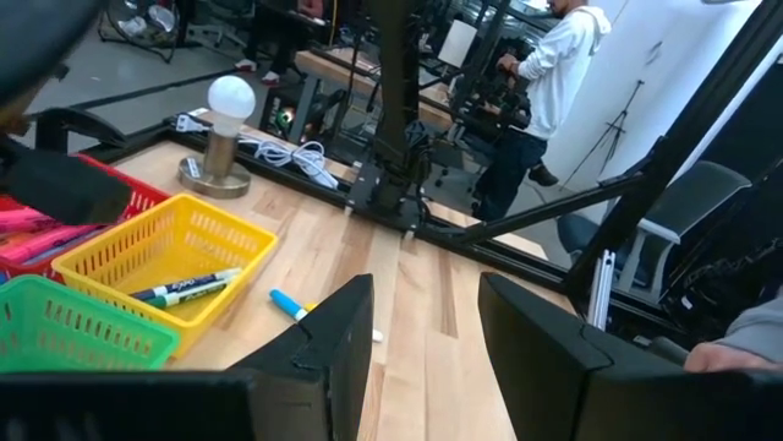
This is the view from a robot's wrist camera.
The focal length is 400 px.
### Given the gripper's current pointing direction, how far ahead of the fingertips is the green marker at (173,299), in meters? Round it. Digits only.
0.21

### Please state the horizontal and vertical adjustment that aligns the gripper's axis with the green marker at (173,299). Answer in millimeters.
left 210; down 129

